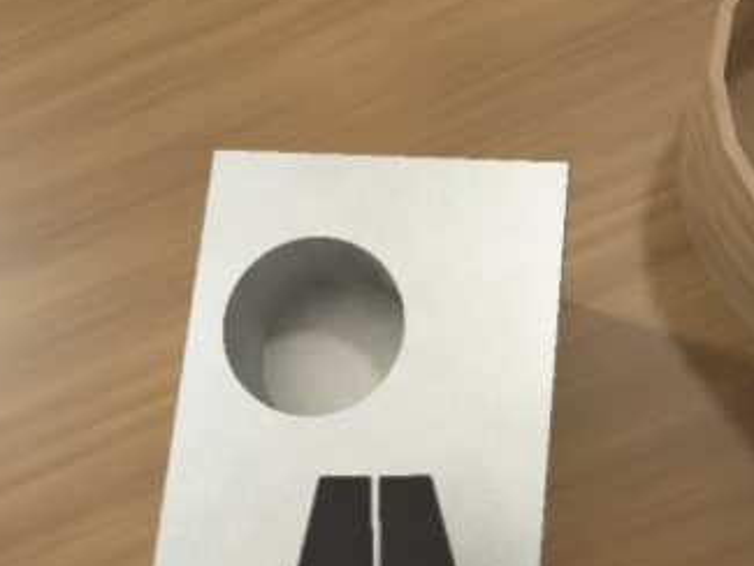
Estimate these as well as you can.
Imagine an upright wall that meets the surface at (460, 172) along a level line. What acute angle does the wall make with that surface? 89°.
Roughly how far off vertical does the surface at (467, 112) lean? 90°.
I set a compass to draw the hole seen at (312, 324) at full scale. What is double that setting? 2.9 cm.
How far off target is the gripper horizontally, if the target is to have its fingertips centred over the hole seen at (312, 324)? 4.0 cm.
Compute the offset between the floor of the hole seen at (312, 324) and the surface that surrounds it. 2.6 cm.
